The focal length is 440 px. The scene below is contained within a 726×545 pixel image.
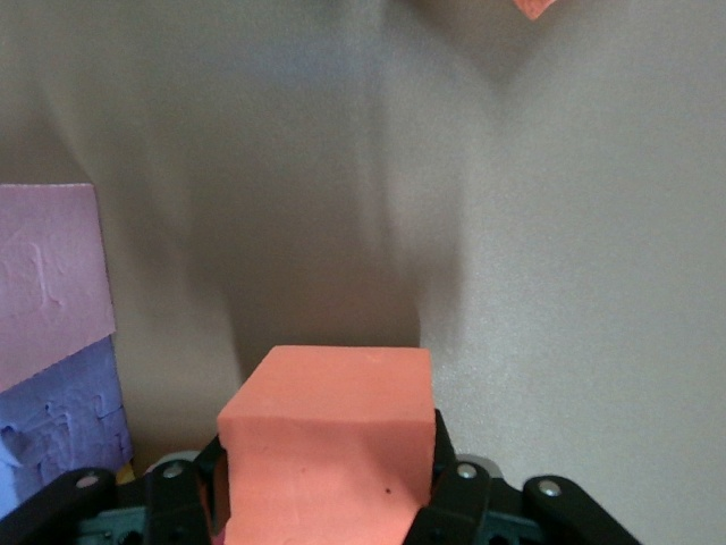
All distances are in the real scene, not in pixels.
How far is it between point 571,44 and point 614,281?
0.09m

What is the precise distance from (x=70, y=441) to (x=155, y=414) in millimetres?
36

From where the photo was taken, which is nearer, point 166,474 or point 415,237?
point 166,474

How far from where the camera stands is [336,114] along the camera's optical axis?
0.16 metres

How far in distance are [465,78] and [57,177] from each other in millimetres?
164

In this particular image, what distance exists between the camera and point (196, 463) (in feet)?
0.39

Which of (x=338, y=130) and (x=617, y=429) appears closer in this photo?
(x=338, y=130)

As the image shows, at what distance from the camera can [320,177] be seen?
0.553ft

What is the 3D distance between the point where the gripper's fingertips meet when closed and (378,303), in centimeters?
5.6

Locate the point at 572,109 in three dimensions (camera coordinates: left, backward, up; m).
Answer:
(-0.075, -0.159, 0.061)

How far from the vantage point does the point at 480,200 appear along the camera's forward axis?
16.7 centimetres

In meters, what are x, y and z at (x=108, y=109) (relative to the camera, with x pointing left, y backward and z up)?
(0.099, -0.168, 0.065)

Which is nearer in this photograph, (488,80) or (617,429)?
(488,80)

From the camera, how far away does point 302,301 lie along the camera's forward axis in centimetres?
18.0

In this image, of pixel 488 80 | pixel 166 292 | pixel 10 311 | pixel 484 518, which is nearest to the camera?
pixel 484 518

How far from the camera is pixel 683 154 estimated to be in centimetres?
16.0

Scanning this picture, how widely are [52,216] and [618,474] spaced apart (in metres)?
0.25

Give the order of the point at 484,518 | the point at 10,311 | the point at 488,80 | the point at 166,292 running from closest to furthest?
the point at 484,518 < the point at 10,311 < the point at 488,80 < the point at 166,292

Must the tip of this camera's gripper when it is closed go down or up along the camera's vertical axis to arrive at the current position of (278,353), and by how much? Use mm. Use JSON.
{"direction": "up", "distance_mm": 34}

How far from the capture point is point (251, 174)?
0.558 feet

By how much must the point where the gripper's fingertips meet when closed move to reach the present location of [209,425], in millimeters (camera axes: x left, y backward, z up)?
(60, -31, -4)

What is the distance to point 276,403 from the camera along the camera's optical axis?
125 mm

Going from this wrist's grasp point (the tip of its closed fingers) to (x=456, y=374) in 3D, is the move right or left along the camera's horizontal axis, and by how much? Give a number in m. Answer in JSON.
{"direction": "right", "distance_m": 0.048}

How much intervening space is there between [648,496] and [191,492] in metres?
0.19

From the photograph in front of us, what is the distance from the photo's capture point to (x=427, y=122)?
0.533 feet

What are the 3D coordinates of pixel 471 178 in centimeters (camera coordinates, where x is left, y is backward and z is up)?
(-4.0, -16.6, 3.7)

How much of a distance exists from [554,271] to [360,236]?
0.08 meters
